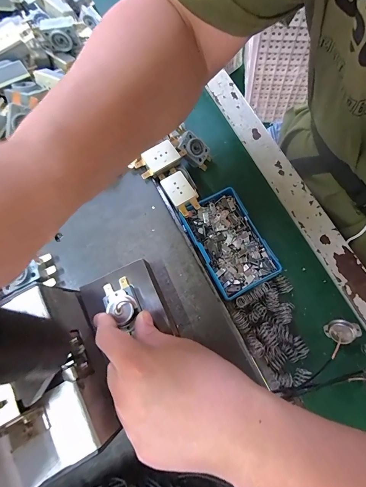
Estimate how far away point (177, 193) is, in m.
0.323
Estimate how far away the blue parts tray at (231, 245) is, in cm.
32.9
